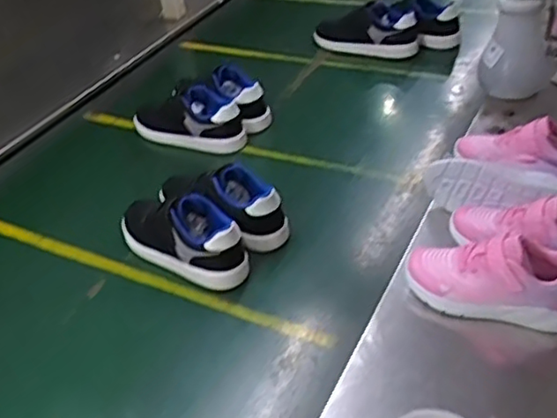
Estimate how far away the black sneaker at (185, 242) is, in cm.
89.3
